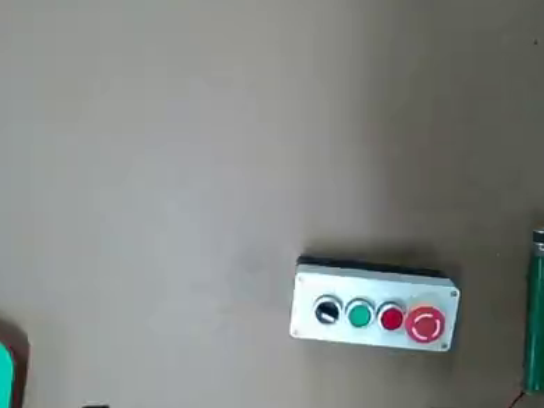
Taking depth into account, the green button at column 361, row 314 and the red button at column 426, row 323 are 6.6 cm apart.
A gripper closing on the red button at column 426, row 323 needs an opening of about 3.8 cm.
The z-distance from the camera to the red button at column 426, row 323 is 54.2 cm.
